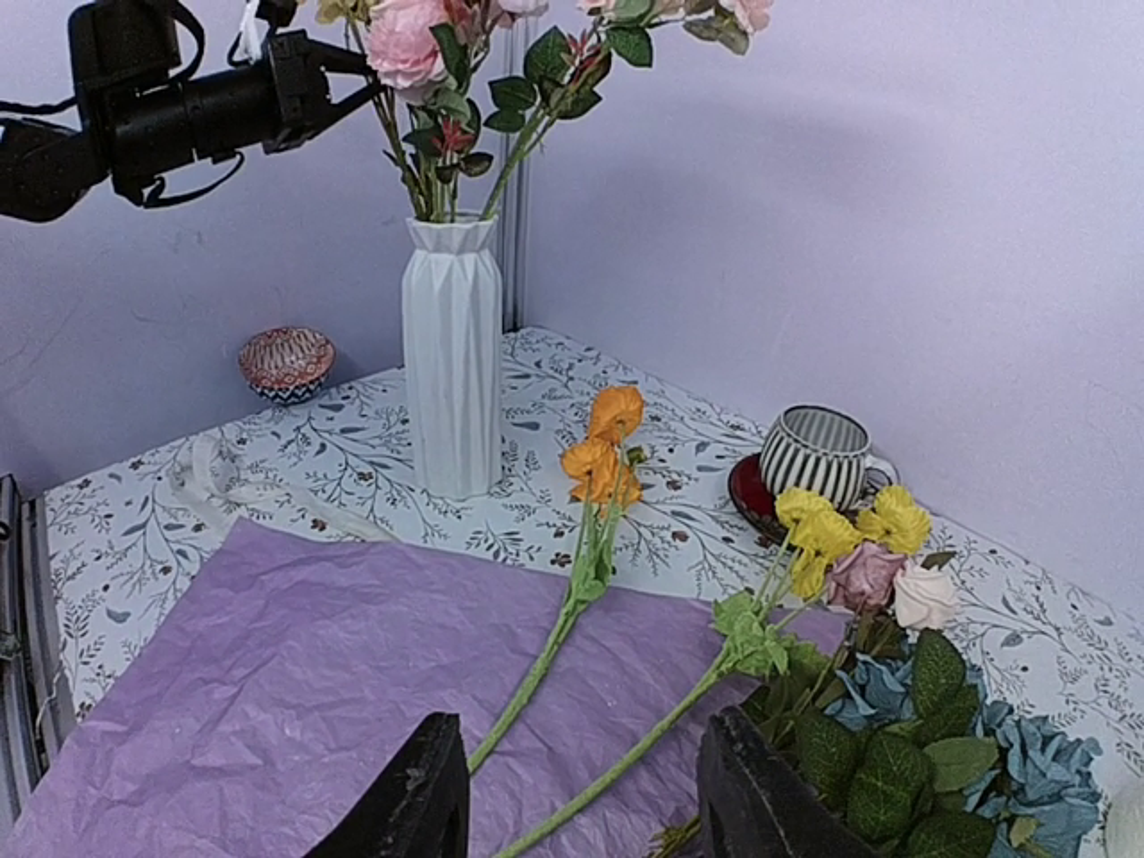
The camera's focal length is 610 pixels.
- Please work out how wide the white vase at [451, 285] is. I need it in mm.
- about 76 millimetres
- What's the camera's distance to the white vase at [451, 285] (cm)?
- about 43.3 centimetres
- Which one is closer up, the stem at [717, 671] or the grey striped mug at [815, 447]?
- the stem
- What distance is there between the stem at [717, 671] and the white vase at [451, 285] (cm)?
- about 32.3 centimetres
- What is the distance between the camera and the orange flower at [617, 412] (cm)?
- about 57.3 centimetres
